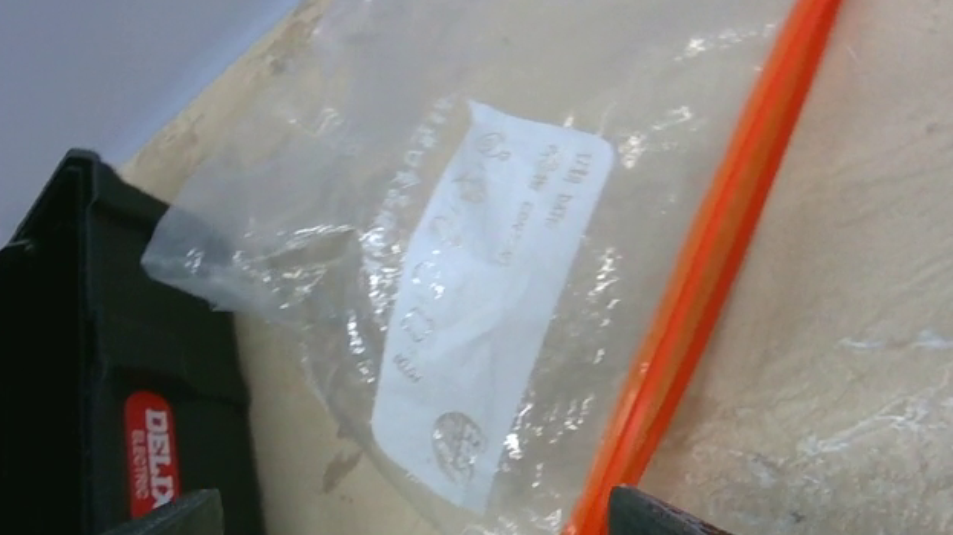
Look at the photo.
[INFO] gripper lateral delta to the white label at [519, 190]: Right by 3.5 cm.
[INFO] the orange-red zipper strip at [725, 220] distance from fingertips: 13.4 cm.
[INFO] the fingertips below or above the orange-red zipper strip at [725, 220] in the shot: Below.
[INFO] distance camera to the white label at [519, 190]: 21.4 cm.
